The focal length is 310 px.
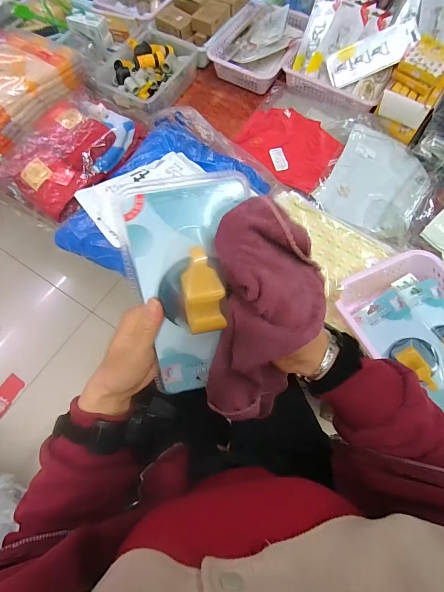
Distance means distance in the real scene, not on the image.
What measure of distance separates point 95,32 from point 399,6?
34.71 inches

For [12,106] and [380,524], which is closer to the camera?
[380,524]

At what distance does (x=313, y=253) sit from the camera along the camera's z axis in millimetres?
675

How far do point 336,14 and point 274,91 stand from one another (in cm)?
23.6

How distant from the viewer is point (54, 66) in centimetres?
75.3

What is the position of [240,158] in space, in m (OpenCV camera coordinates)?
(0.045, -0.329, 0.752)

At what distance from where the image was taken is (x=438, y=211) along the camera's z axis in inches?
30.95

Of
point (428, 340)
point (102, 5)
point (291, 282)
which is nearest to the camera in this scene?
point (291, 282)

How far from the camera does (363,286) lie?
635 mm

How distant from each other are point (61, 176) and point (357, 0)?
0.900 meters

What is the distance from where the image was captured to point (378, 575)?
20.0 cm

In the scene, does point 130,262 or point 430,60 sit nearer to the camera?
point 130,262

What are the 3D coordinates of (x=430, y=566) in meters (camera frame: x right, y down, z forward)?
(0.130, 0.170, 0.197)

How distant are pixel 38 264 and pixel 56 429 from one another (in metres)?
1.093

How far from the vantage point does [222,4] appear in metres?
0.915

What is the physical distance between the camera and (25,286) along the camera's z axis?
1219mm

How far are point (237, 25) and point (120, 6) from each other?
38.6 cm

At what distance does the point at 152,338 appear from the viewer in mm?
286

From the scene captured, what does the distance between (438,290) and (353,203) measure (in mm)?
324

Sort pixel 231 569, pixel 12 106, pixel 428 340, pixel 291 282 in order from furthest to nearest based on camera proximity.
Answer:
pixel 12 106
pixel 428 340
pixel 291 282
pixel 231 569

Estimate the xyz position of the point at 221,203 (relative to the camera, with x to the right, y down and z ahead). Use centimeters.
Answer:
(0.0, -7.6, 25.8)

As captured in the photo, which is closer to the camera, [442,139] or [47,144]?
[47,144]

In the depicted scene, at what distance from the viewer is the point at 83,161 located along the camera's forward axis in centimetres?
71.0
